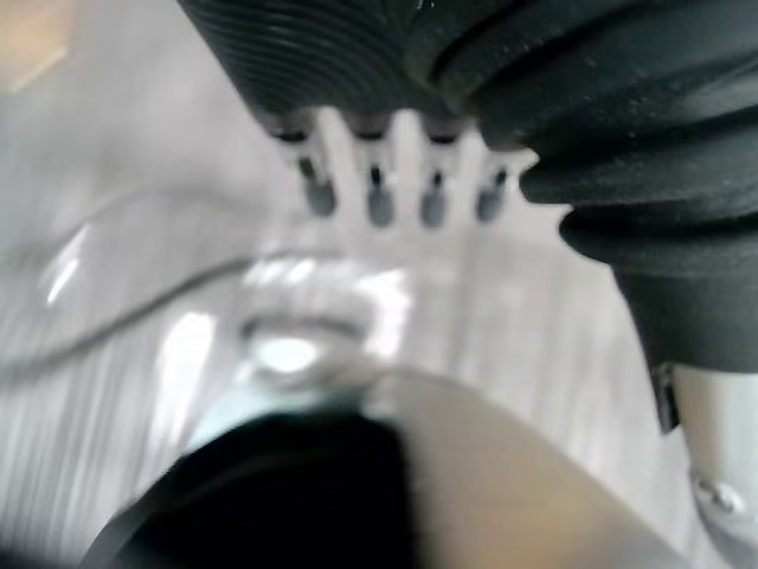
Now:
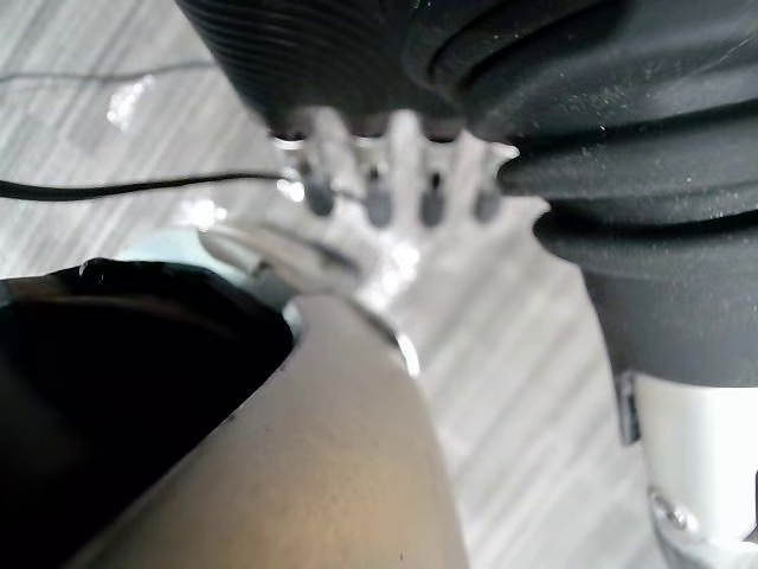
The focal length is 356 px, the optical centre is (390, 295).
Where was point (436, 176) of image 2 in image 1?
on the gripper
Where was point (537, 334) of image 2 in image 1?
[538, 312]
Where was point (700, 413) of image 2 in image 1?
on the gripper
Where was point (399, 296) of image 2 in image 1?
[406, 328]
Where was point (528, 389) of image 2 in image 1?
[551, 363]
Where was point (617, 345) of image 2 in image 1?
on the gripper
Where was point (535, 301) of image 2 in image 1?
[524, 283]
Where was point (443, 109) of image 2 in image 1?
on the gripper
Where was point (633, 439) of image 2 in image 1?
on the gripper
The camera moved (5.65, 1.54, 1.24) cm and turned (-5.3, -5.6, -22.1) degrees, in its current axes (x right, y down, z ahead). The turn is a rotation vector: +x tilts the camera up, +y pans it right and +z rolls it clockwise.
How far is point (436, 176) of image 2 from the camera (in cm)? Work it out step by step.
In image 1: it moves with the camera, so can't triangulate
Depth by eye ≈ 16.9 cm
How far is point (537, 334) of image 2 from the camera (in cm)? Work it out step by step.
In image 1: (538, 312)
Lens distortion: small
Corrected for the turn = (538, 312) rotated by (5.3, 5.6, 22.1) degrees = (567, 343)
Shift in x = 567 − 537 = 30 px
Pixels from centre = 567 − 390 = 177 px
Depth = (focal length × move right − pixels from centre × move ahead) ÷ shift = (356 × 5.65 − 177 × 1.24) ÷ 30 = (2011.4 − 219.48) ÷ 30 = 1791.92 ÷ 30 = 59.7 cm
